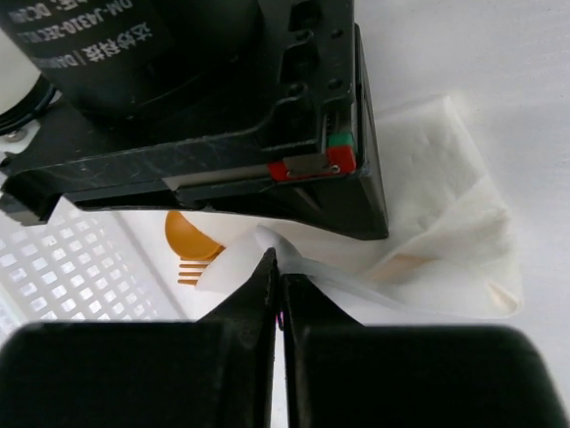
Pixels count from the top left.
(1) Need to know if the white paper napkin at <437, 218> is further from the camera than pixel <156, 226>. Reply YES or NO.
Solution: NO
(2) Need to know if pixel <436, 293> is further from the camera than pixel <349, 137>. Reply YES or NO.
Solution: YES
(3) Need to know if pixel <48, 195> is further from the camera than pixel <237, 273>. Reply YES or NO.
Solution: NO
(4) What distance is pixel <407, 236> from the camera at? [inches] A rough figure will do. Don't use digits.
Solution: six inches
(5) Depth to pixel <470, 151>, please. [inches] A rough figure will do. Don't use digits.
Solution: six inches
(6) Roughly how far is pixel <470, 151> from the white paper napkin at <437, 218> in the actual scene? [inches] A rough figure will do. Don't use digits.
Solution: one inch
